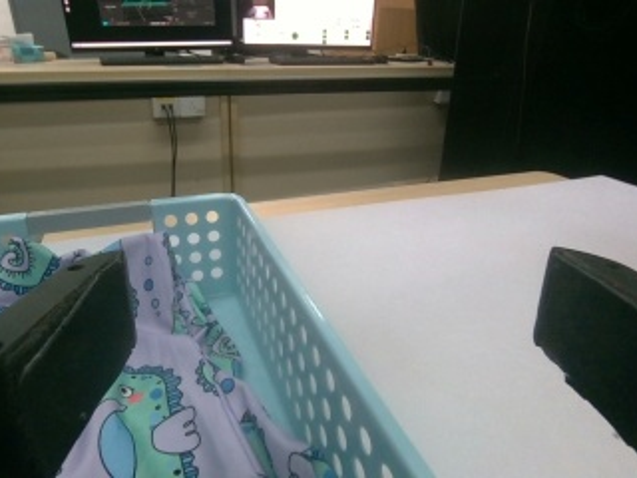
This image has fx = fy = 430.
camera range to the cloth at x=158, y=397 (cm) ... 21.7
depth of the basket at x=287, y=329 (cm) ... 22.5
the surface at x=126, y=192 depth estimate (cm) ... 143.1
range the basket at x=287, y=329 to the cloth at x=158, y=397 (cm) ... 7.5
